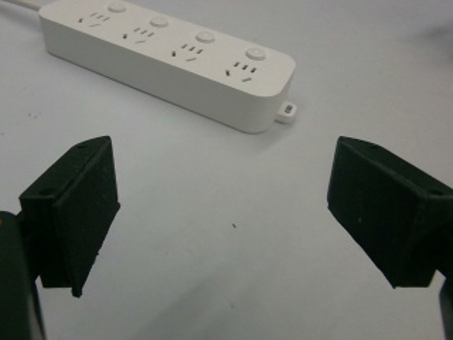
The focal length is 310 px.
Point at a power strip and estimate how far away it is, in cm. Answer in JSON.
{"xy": [170, 60], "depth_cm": 21.2}
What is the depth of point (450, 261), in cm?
6.9
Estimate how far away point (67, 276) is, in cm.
7.5
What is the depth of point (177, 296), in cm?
13.7
